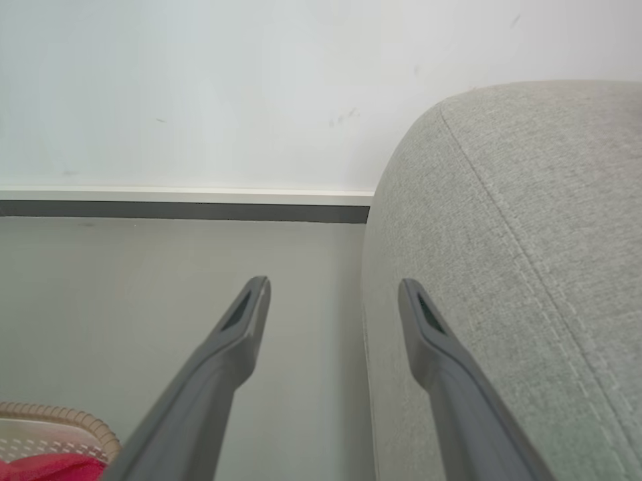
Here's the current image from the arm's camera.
Query: Please report the distance between the lens and the dark baseboard @ (138, 208).
Result: approximately 0.641m
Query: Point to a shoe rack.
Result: shoe rack not found
Query: Camera-to-seat @ (580, 233) range?
Result: approximately 0.127m
Query: the depth at pixel (290, 279)?
Result: approximately 0.547m
